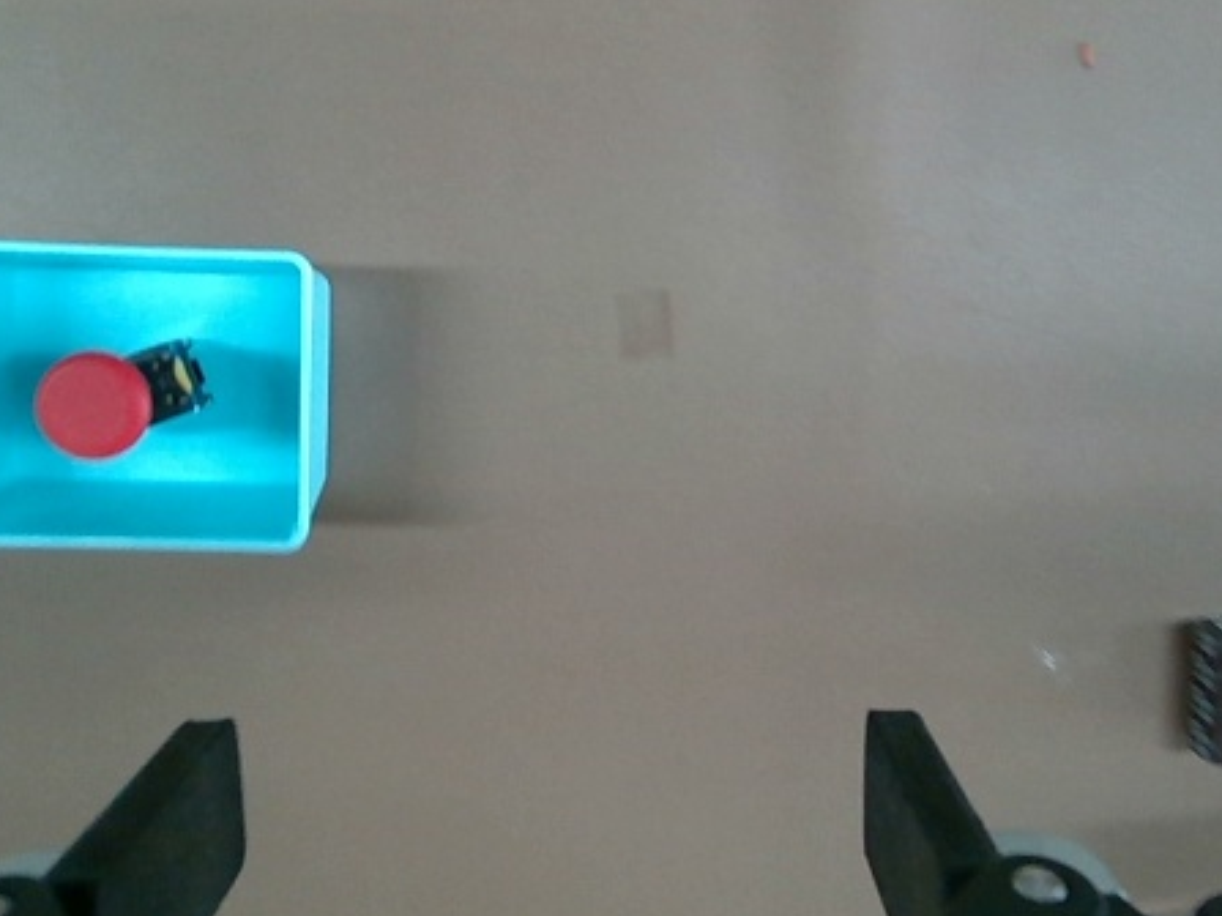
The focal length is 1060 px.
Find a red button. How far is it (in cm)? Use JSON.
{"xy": [91, 397], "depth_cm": 36.4}
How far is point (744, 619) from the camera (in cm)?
47.9
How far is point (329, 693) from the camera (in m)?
0.466
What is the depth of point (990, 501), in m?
0.484
